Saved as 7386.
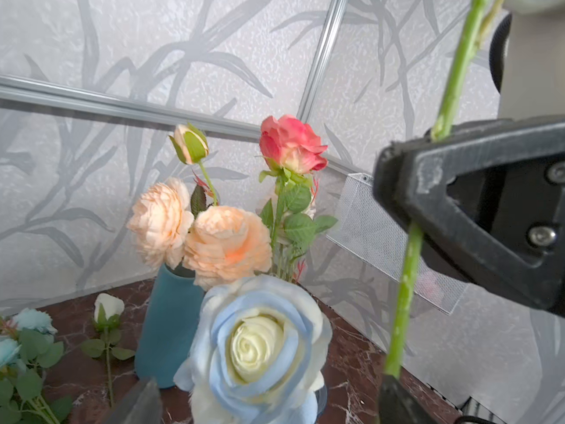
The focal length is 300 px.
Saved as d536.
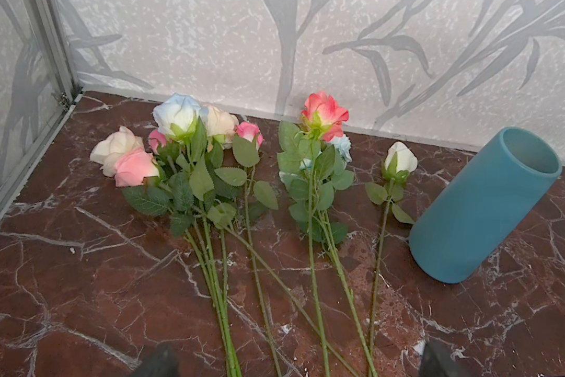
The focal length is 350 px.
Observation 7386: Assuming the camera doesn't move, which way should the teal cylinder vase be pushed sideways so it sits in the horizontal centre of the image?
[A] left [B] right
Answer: B
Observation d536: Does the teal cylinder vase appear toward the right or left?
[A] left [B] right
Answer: B
